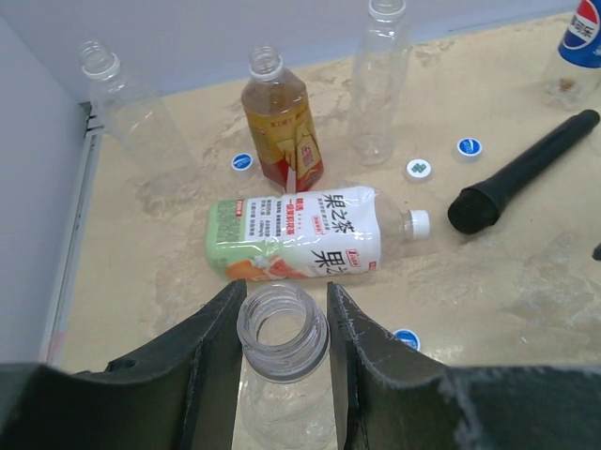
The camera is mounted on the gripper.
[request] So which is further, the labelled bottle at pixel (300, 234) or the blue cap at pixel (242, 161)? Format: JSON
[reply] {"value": "blue cap"}
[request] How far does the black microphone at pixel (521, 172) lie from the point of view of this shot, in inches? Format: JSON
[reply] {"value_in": 15.7}
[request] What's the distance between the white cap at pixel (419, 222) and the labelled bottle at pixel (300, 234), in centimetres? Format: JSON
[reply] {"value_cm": 11.9}
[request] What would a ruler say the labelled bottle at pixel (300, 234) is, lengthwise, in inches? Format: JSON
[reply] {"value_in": 8.7}
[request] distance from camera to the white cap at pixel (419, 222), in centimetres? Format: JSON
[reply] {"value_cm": 36.5}
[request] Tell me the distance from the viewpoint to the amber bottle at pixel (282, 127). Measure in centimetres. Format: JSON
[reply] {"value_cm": 35.9}
